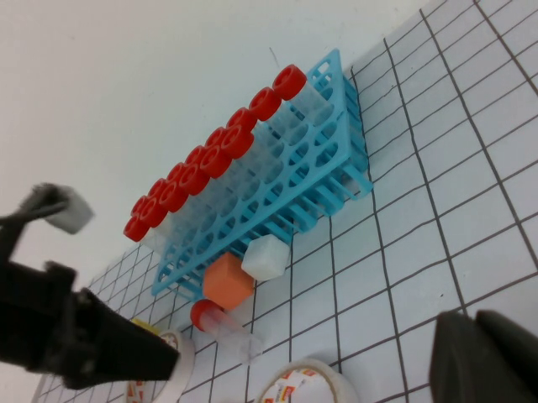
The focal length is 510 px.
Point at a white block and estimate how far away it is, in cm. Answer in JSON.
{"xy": [269, 259], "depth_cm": 42.8}
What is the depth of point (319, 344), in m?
0.360
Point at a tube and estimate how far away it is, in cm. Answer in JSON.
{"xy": [225, 330], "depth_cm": 41.9}
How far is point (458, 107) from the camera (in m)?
0.399
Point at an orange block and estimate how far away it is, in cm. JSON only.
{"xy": [228, 281], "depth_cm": 44.1}
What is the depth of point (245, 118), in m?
0.451
